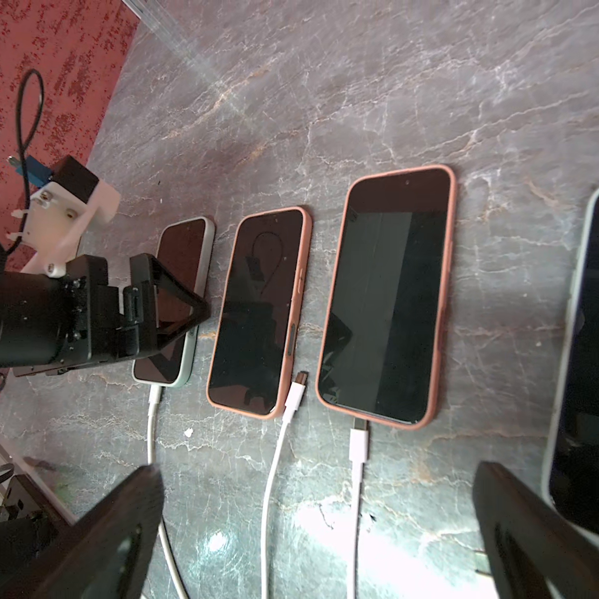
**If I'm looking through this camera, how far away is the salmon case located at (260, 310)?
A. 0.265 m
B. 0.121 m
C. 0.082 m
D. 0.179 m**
A.

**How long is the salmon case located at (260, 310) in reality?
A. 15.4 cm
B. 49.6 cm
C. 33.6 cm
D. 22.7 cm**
A.

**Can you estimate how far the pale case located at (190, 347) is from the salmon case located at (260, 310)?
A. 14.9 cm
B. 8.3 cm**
B.

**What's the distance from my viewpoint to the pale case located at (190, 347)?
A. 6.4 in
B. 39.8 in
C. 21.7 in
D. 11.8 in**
D.

